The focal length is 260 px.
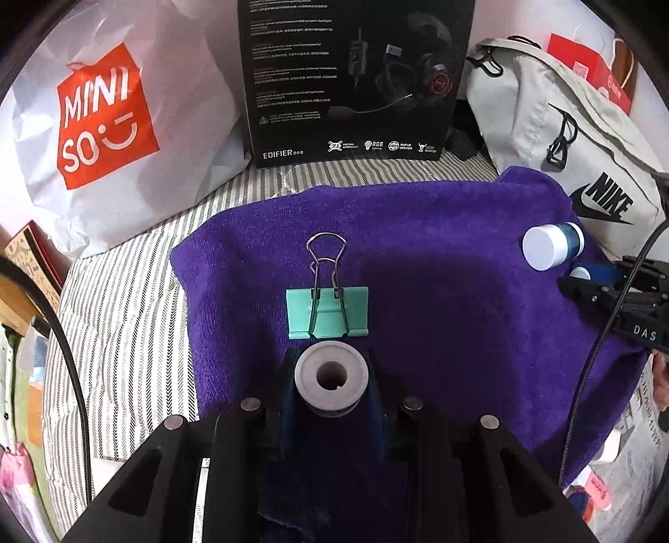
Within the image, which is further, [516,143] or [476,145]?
[476,145]

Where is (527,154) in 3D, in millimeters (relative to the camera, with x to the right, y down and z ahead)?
(210, -146, 185)

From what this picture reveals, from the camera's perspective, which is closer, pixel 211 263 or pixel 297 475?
pixel 297 475

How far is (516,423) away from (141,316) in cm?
24.8

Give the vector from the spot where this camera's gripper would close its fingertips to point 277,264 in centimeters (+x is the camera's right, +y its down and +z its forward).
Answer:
(-3.1, -5.0, 1.7)

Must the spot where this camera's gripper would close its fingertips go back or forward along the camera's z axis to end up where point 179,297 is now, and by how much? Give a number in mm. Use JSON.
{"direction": "forward", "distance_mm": 22}

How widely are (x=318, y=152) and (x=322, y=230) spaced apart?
12.4 cm

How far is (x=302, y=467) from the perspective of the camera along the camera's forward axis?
97 mm

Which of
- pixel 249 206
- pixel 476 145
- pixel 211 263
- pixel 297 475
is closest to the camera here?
pixel 297 475

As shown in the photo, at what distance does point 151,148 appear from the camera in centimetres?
11.8

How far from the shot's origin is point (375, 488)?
0.301 ft

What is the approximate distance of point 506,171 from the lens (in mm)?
200

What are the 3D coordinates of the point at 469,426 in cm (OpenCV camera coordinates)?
(4.5, 4.4, 6.6)

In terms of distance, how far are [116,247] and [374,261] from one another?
0.233m

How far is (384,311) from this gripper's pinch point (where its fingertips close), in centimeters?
4.0

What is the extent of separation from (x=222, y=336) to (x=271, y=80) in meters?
0.201

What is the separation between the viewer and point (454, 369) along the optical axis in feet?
0.406

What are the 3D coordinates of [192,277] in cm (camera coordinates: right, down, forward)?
(-7.3, -0.7, 12.1)

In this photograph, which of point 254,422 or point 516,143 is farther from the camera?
point 516,143

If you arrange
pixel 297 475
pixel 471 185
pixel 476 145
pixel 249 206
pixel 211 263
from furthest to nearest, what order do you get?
pixel 476 145 > pixel 471 185 > pixel 249 206 > pixel 211 263 > pixel 297 475

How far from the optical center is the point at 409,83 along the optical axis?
6.79 inches

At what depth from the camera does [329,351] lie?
0.100 metres

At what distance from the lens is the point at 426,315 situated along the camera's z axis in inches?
5.59

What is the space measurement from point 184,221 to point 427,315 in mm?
205

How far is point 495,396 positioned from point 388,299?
3.41 inches

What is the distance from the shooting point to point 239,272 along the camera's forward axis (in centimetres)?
13.0

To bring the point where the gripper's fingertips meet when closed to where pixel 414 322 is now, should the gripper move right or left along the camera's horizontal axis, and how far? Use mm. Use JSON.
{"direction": "right", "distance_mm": 48}
